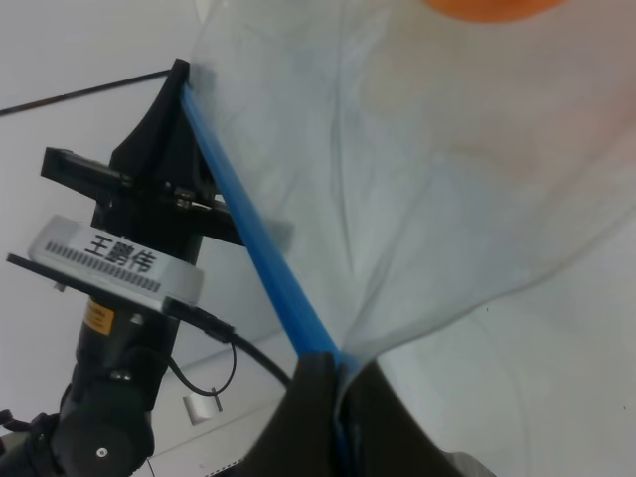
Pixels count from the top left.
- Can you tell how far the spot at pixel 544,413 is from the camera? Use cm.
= 29.5
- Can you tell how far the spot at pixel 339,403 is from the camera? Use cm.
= 10.1
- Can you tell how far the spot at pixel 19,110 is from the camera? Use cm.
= 64.3
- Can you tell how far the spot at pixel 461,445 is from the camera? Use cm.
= 39.4
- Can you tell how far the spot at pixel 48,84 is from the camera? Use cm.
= 63.1
